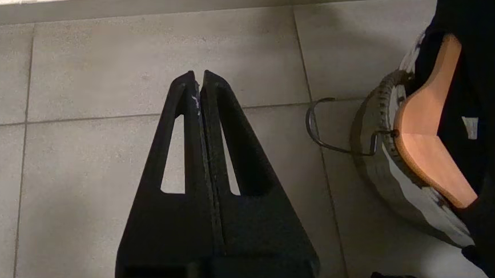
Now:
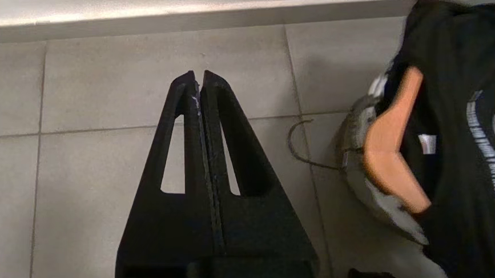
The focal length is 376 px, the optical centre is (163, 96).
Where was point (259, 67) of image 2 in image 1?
[265, 50]
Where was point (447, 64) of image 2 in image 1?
[491, 35]
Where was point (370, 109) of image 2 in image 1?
[400, 87]
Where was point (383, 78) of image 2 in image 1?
[413, 52]
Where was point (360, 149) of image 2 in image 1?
[391, 132]
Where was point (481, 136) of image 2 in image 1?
out of view
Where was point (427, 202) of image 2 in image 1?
[473, 196]
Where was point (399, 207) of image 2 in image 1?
[436, 201]
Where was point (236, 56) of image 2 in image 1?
[240, 39]
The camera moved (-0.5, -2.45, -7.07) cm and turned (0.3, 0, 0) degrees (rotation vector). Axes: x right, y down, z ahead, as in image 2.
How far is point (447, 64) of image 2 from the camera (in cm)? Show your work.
Match in image 1: (491, 35)
Lens distortion: too large to triangulate
Depth ≈ 48.7 cm
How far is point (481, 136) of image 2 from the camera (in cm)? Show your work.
Match in image 1: out of view, so can't triangulate
Depth ≈ 48.4 cm
